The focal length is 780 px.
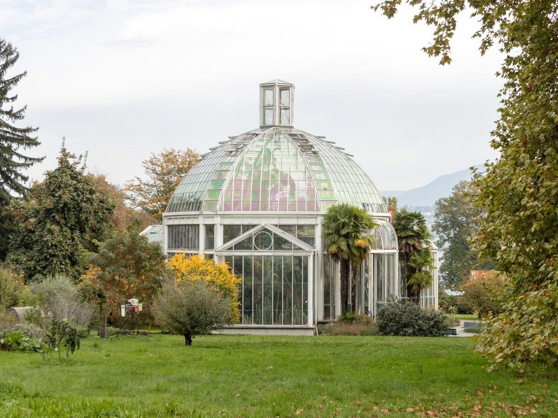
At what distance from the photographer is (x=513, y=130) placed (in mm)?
12285

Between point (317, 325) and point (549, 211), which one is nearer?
point (549, 211)

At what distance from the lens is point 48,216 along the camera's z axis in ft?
114

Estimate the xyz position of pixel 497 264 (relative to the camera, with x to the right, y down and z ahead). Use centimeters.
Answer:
(412, 105, 1442)

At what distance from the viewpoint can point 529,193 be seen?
1164 cm

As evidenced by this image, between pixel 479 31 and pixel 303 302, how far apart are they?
18.1 meters

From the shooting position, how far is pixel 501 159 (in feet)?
44.1

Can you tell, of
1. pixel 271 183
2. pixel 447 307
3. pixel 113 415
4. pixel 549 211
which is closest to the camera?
pixel 113 415

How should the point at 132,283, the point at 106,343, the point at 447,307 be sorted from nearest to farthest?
the point at 106,343 → the point at 132,283 → the point at 447,307

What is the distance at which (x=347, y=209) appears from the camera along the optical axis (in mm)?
31086

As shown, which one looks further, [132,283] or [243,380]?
[132,283]

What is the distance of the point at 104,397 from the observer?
33.3 ft

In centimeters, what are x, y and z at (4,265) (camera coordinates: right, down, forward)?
(-1224, 253, 3545)

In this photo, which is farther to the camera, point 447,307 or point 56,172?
point 447,307

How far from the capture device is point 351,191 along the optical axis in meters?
34.3

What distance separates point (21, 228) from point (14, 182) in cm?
543

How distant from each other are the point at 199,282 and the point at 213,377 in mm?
9067

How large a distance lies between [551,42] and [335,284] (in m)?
20.8

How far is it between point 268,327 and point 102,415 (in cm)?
2198

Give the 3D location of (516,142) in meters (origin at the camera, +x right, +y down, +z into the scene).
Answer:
(3.63, -1.01, 11.71)

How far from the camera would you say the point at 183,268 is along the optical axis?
28036 mm

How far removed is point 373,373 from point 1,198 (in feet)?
100

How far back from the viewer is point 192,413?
883cm
